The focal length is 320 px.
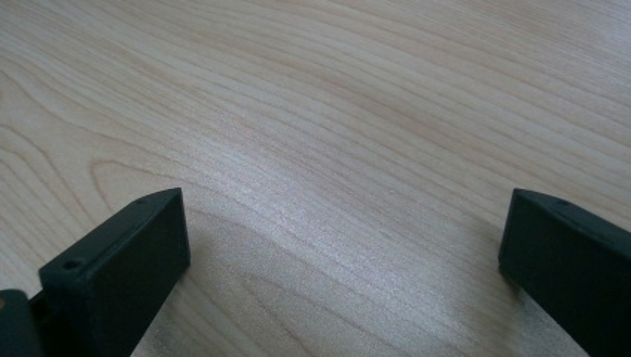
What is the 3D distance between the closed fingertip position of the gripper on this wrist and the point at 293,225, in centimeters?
2.1

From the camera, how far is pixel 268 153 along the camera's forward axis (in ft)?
0.370

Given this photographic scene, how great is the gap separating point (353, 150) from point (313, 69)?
41mm

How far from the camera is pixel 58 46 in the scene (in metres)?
0.137

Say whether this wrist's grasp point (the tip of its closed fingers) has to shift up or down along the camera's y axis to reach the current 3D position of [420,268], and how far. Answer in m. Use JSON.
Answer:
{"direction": "down", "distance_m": 0.020}

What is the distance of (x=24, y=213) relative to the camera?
103mm

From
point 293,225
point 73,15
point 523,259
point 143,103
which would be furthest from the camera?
point 73,15

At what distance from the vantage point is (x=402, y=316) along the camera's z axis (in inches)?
3.50

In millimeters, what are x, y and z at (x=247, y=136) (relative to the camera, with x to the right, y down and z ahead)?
(-24, -15, 116)

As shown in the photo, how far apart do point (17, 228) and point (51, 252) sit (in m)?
0.015

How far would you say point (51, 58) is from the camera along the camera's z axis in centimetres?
13.4

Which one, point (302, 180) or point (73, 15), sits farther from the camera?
point (73, 15)

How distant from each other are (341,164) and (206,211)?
4.7cm

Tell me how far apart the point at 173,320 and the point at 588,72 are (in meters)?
0.175

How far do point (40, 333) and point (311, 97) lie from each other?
101mm

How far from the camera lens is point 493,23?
0.142 m

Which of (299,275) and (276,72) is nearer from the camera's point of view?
(299,275)

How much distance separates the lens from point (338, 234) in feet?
0.327

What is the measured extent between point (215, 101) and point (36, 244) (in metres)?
0.073

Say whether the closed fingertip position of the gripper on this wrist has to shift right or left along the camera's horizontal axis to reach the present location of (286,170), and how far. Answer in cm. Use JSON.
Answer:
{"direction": "left", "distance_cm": 1.8}

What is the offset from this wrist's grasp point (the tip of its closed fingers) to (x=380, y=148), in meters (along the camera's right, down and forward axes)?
(0.014, -0.017, 0.001)

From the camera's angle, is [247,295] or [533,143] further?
[533,143]

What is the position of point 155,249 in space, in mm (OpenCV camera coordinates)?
(-34, 15, 69)

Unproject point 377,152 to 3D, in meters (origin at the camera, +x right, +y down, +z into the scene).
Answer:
(0.022, -0.009, 0.113)

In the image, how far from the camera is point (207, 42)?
0.138 metres

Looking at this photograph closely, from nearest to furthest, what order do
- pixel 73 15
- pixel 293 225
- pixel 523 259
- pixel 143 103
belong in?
1. pixel 523 259
2. pixel 293 225
3. pixel 143 103
4. pixel 73 15

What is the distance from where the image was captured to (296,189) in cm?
10.6
